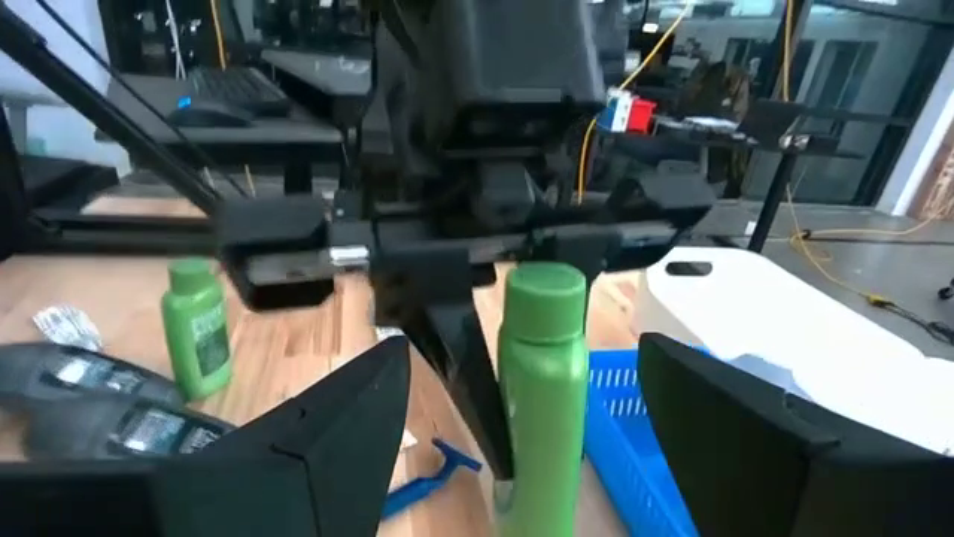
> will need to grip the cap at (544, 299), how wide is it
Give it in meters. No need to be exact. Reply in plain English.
The span of the cap at (544, 299) from edge to edge is 0.02 m.
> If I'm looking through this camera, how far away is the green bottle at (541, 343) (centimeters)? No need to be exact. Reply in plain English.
The green bottle at (541, 343) appears at a camera distance of 13 cm.
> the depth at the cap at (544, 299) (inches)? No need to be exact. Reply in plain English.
From the lens, the cap at (544, 299) is about 5 in away.
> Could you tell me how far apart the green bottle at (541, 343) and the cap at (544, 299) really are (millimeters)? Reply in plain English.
The real-world distance between the green bottle at (541, 343) and the cap at (544, 299) is approximately 13 mm.
